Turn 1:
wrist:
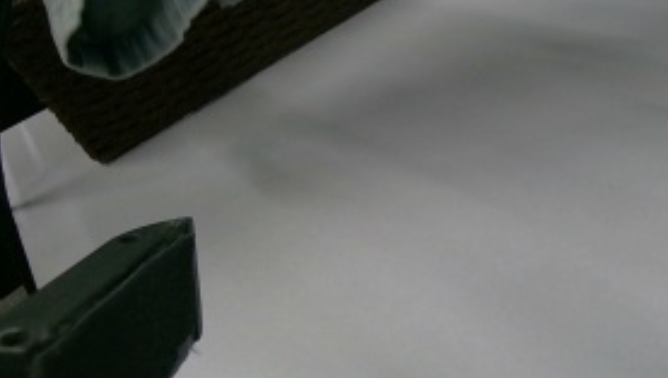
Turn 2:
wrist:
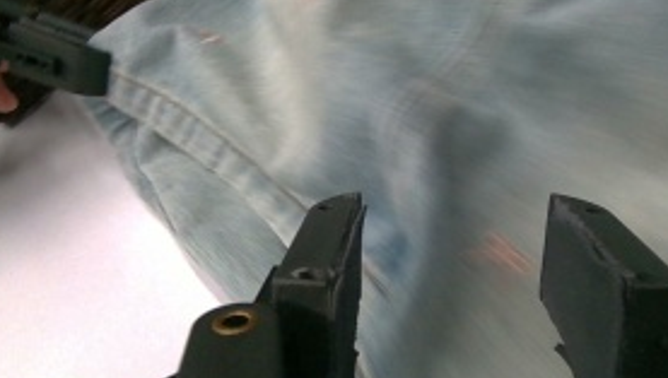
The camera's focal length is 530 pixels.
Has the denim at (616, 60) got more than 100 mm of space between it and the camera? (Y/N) Y
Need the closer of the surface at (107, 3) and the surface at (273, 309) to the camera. The surface at (273, 309)
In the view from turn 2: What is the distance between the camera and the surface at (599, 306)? 76 mm
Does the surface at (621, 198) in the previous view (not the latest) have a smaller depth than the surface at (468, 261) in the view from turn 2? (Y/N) N
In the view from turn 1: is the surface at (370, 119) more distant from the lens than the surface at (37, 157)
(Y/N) N
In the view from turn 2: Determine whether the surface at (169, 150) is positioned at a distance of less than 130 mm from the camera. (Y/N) N
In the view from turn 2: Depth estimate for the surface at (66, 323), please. 256 mm
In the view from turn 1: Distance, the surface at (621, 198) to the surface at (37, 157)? 468 mm
